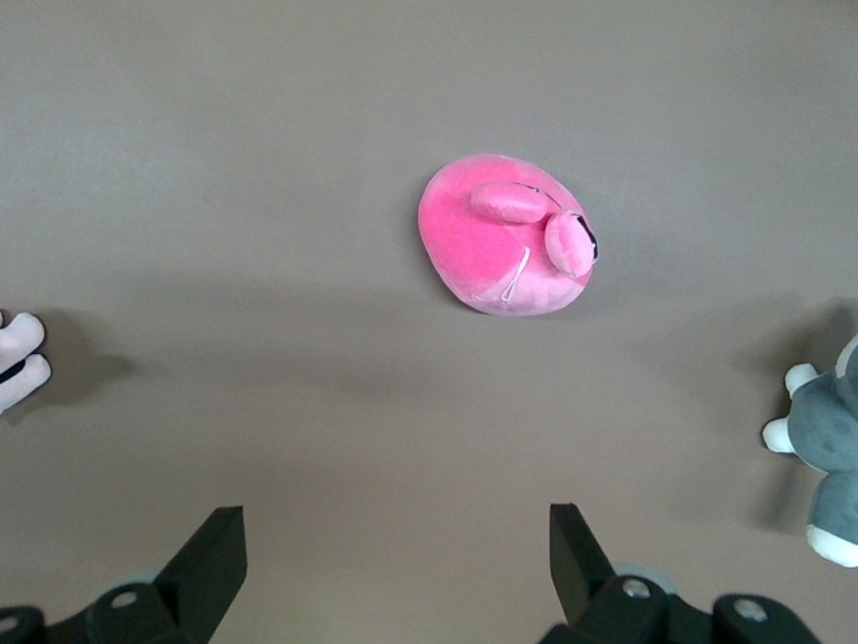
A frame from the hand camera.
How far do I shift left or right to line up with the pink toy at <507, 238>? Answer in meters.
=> right: 0.08
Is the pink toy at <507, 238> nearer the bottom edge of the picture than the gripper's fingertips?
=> no
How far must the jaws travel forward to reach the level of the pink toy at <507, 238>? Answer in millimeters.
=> 305
